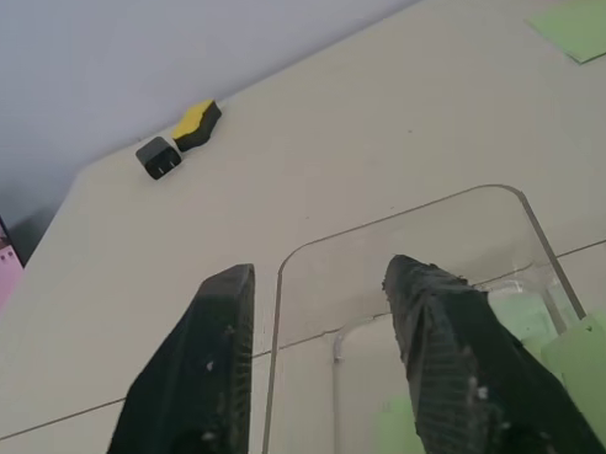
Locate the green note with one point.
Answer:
[593,370]

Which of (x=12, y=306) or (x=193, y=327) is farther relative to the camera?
(x=12, y=306)

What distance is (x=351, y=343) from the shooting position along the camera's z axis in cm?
27.3

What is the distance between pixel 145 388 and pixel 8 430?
387mm

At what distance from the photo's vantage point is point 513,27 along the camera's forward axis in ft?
1.580

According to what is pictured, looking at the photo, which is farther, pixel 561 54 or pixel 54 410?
pixel 561 54

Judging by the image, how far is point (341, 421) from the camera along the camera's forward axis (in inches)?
9.51

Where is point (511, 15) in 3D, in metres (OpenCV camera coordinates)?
(0.211, -0.215, 0.503)

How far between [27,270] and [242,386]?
62.9 centimetres

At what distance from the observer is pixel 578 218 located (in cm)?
27.3

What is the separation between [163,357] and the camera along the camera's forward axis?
70 mm

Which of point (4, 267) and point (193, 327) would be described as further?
point (4, 267)

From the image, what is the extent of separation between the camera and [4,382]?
1.383 ft

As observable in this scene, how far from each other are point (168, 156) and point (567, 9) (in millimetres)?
445

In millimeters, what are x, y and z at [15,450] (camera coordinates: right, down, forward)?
(-209, 164, 340)

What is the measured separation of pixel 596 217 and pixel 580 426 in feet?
0.783

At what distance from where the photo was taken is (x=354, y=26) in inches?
25.51

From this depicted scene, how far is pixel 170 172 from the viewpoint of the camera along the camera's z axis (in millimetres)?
606
